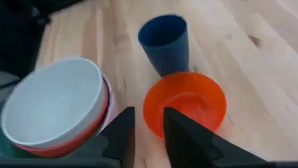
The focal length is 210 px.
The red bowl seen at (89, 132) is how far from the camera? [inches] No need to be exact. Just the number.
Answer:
10
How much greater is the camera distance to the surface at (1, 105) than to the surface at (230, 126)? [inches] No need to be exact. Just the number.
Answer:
3
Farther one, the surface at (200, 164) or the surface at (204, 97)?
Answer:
surface at (204, 97)
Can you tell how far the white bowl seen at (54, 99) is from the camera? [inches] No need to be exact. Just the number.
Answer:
14
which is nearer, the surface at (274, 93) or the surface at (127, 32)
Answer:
surface at (274, 93)
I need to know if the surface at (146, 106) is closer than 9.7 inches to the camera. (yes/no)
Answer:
no
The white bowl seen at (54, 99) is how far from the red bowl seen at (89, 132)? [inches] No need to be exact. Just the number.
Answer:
5
